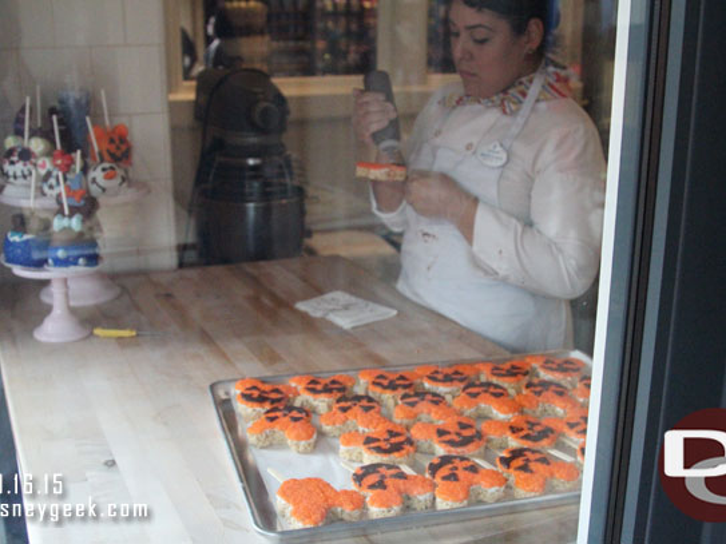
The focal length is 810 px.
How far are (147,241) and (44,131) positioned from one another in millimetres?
354

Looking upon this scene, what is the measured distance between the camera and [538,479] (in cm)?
72

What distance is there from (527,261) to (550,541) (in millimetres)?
672

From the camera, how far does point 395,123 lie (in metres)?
1.43

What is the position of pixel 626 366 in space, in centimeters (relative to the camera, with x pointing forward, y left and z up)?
(48, -16, -6)

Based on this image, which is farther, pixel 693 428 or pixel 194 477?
pixel 194 477

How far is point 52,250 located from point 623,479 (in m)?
0.84

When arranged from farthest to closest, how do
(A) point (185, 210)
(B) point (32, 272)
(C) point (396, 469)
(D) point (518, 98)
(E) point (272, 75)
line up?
(E) point (272, 75), (A) point (185, 210), (D) point (518, 98), (B) point (32, 272), (C) point (396, 469)

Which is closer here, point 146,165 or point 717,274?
point 717,274

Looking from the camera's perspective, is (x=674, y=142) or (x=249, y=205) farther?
(x=249, y=205)

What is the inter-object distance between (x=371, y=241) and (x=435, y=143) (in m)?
0.32

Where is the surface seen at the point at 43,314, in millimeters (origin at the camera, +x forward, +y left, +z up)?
(1113, 439, -59)

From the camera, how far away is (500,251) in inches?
50.6

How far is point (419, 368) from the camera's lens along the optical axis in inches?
40.1

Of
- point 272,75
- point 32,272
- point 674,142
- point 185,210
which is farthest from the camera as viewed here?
point 272,75

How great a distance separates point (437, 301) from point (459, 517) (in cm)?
66

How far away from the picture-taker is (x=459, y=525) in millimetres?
696

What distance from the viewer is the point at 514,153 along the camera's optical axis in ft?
4.22

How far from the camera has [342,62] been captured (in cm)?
194

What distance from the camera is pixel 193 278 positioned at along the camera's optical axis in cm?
146

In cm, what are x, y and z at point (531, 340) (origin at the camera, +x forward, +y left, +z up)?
(112, -24, -10)

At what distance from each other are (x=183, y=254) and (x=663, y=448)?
1194mm

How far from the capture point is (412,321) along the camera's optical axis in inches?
49.4
